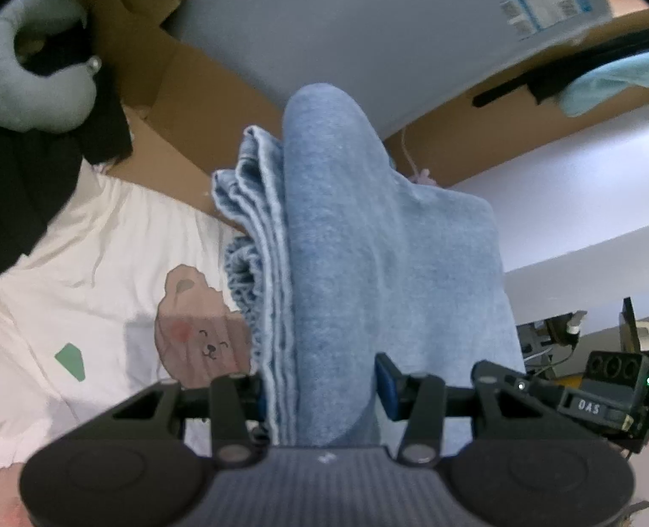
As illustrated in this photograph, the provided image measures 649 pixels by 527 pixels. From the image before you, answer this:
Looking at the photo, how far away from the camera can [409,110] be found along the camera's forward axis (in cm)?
44.9

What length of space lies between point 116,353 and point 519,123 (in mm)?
933

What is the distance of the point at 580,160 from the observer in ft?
1.617

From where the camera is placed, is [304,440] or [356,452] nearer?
[356,452]

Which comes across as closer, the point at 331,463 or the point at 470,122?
the point at 331,463

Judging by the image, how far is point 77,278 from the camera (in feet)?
1.204

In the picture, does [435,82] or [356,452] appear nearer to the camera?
[356,452]

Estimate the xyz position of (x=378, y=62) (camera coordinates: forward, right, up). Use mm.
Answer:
(369, 75, 283)

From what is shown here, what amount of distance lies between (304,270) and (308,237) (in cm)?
1.2

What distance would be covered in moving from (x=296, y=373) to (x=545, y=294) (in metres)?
0.731

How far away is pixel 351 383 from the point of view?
4.11 inches

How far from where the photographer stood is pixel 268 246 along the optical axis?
12.0 cm

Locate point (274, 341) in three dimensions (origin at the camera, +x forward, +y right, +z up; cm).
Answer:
(11.1, -1.8, -2.8)

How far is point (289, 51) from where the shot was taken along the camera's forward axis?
1.162 ft

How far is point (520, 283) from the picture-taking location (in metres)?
0.599

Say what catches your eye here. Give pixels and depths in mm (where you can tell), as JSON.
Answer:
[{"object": "grey neck pillow", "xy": [41, 81]}, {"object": "white bedsheet", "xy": [96, 264], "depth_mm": 397}]

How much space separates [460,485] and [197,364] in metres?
0.509

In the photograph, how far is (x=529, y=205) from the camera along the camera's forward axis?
56.4 cm
